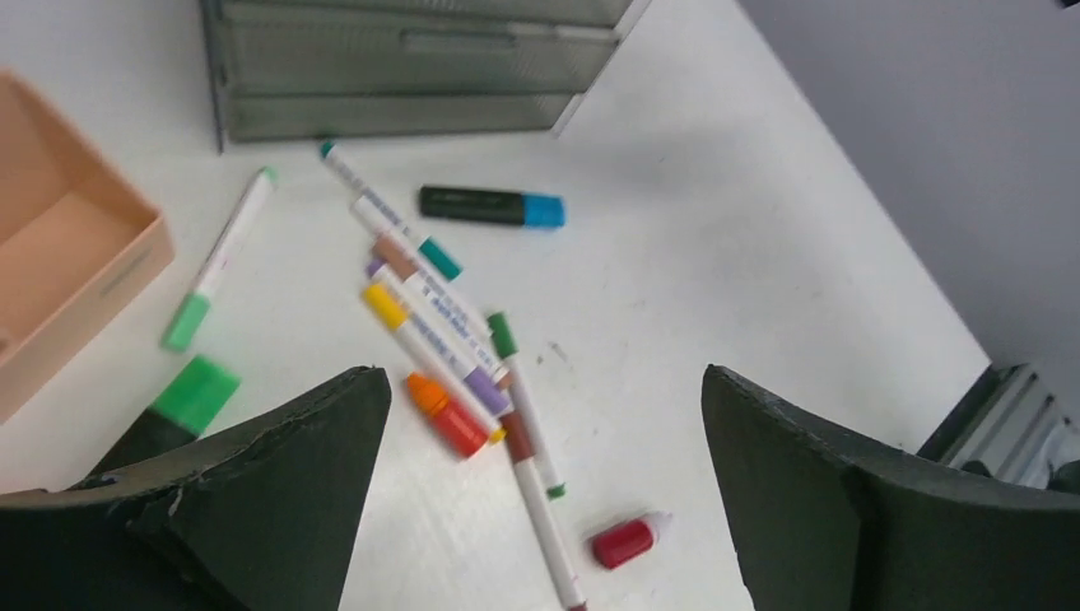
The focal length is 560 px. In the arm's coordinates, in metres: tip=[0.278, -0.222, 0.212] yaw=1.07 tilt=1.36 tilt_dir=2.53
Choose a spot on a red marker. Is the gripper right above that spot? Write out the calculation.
Red marker: at (628, 540)
Spot straight below the gripper: (390, 479)
Offset right in the image ≈ 0.141 m
Offset up in the image ≈ -0.028 m
Image right, in the arm's axes = (cos(yaw), sin(yaw)) = (cos(1.07), sin(1.07)) = (0.480, 0.877)
Image up, in the arm's axes = (-sin(yaw), cos(yaw)) = (-0.877, 0.480)
Move = offset right × image right + offset up × image up = 0.141 × (0.480, 0.877) + (-0.028) × (-0.877, 0.480) = (0.092, 0.110) m
Goal = tip + move = (0.278, -0.222) + (0.092, 0.110) = (0.370, -0.112) m
Length of the move = √(0.092² + 0.110²) = 0.143 m
Lined up (within 0.02 m)? 0.143 ≥ 0.02, so no
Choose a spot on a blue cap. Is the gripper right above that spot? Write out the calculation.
Blue cap: at (545, 215)
Spot straight below the gripper: (390, 479)
Offset right in the image ≈ 0.084 m
Offset up in the image ≈ 0.188 m
Image right, in the arm's axes = (cos(yaw), sin(yaw)) = (cos(1.07), sin(1.07)) = (0.480, 0.877)
Image up, in the arm's axes = (-sin(yaw), cos(yaw)) = (-0.877, 0.480)
Move = offset right × image right + offset up × image up = 0.084 × (0.480, 0.877) + 0.188 × (-0.877, 0.480) = (-0.125, 0.164) m
Goal = tip + move = (0.278, -0.222) + (-0.125, 0.164) = (0.153, -0.058) m
Length of the move = √((-0.125)² + 0.164²) = 0.206 m
Lined up (within 0.02 m)? 0.206 ≥ 0.02, so no
